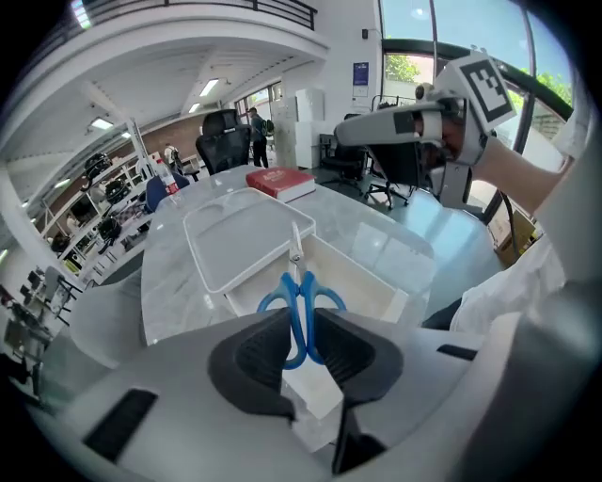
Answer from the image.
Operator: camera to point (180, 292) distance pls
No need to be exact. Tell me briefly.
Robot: Looks like 24cm.
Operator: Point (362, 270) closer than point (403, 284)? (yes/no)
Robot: yes
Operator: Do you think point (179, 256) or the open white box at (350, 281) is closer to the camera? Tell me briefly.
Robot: The open white box at (350, 281) is closer.
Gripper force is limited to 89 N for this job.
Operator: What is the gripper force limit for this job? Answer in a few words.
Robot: 89 N
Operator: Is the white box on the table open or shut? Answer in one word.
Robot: Open
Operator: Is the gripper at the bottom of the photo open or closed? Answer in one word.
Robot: Closed
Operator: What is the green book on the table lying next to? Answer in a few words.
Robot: The book is red, not green.
